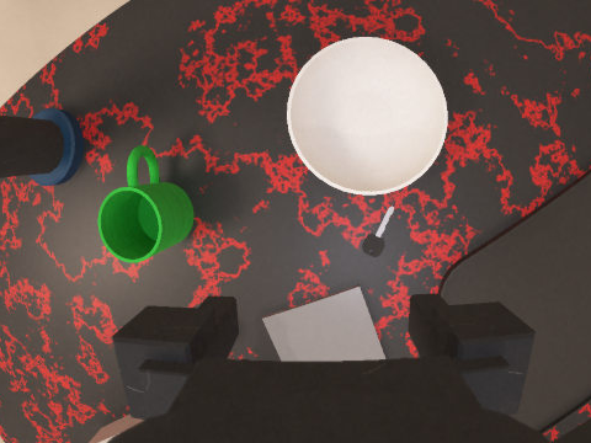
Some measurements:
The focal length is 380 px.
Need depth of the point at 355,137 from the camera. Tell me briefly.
34.9cm, roughly.
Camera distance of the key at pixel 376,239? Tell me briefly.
36.2cm.
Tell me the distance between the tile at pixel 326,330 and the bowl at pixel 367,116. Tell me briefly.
roughly 21.5cm
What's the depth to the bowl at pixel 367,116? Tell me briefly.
Approximately 34.5cm.
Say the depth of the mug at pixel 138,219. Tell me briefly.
Somewhere near 38.4cm.
